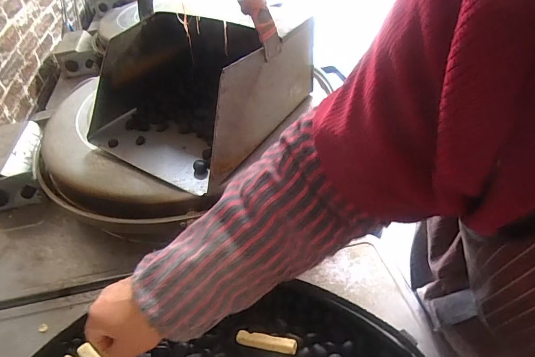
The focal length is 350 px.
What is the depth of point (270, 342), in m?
0.423
